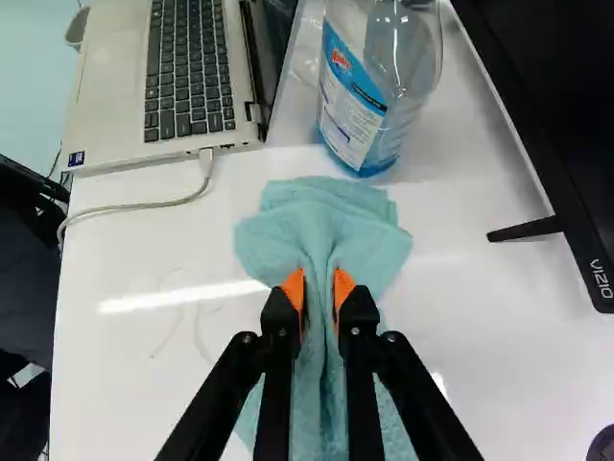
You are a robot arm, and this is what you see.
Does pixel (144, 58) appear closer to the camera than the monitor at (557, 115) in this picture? no
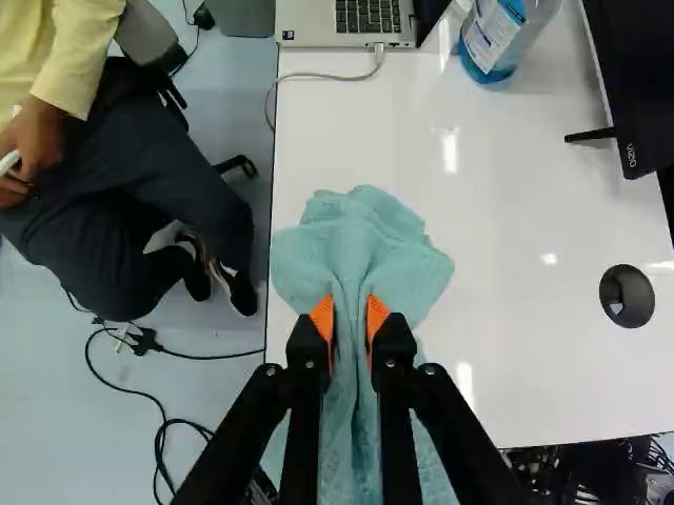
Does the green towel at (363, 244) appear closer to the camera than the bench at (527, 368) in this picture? yes
